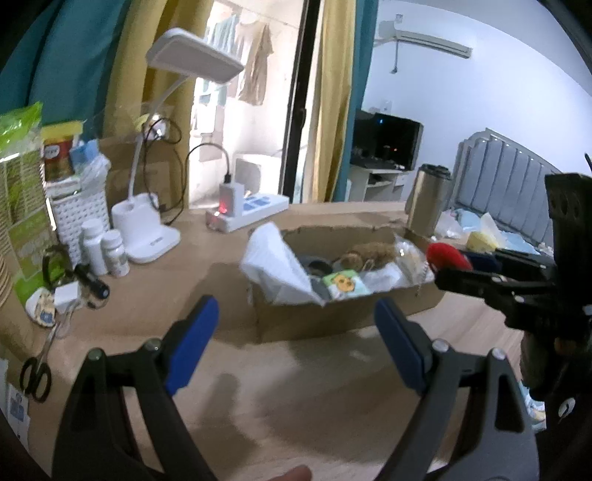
- Estimate the distance from the camera to the white wall located at column 463, row 93. In m, please. Reply in plain English.
- It's 1.36 meters away.
- Depth-wise, pixel column 267, row 322 or pixel column 268, row 47: which comes first? Reply in plain English.
- Pixel column 267, row 322 is closest.
- Say which is more distant from the camera: pixel column 241, row 395 or pixel column 416, row 67. Reply in plain English.
- It's pixel column 416, row 67.
